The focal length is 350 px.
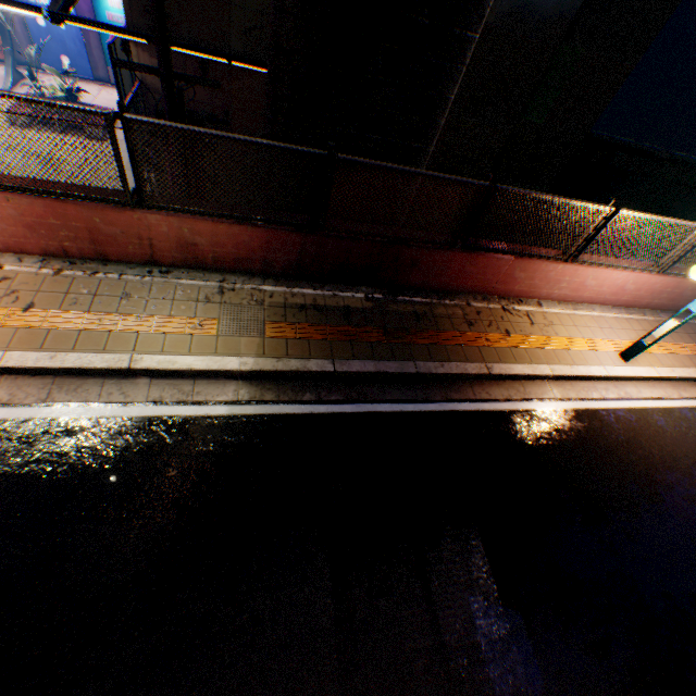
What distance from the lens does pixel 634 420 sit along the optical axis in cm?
651

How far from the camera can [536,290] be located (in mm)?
7496

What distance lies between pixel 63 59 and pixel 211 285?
2597cm

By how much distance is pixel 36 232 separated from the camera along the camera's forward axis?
4.93 metres

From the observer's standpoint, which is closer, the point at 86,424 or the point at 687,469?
the point at 86,424

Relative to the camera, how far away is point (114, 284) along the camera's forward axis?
17.4 feet

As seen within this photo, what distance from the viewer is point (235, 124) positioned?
550 inches

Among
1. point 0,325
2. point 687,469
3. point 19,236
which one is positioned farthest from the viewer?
point 687,469

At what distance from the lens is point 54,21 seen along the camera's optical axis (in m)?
9.93

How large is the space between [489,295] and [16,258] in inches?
323

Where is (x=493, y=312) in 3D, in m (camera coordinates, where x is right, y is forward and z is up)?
(2.97, 7.13, 0.72)

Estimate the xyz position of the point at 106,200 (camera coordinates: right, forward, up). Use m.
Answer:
(-3.25, 4.68, 1.98)

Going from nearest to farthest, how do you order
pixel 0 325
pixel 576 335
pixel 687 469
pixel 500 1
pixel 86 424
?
1. pixel 86 424
2. pixel 0 325
3. pixel 687 469
4. pixel 576 335
5. pixel 500 1

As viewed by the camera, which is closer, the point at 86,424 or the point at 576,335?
the point at 86,424

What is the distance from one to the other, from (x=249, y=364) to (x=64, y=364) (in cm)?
223

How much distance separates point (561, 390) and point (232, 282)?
6.28m

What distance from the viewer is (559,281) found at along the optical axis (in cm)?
734

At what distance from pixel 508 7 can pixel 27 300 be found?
1693cm

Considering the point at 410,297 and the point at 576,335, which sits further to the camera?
the point at 576,335

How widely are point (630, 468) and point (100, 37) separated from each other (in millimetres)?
30761

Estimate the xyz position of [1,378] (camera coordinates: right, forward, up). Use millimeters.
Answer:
(-4238, 4258, -379)

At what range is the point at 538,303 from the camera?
25.2ft

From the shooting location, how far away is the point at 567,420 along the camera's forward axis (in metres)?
6.10
